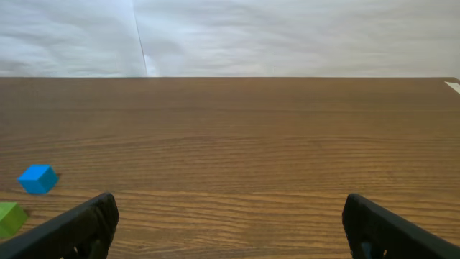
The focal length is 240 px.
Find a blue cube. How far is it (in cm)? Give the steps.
Pixel: (37, 178)
Opposite edges: (29, 167), (48, 191)
Size in pixels = sqrt((48 - 29)**2 + (191 - 167)**2) = 31 px
Actual size ~ 4.1 cm
Depth = focal length * actual size / size in pixels = 240 * 4.1 / 31 = 31.7 cm
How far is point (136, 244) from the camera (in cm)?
24.9
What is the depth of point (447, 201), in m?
0.290
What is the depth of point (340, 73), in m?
0.595
